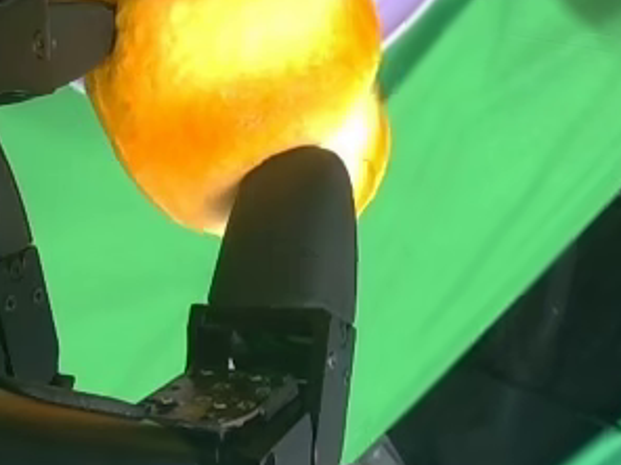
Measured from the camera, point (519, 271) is 21.9 inches away.
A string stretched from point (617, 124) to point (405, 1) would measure 9.1 inches.
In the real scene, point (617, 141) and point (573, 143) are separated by 1.7 inches, point to point.
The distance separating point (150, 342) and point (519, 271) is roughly 10.7 inches.
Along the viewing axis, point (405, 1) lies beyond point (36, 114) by 1.9 inches.
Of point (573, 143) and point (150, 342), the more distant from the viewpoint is point (573, 143).
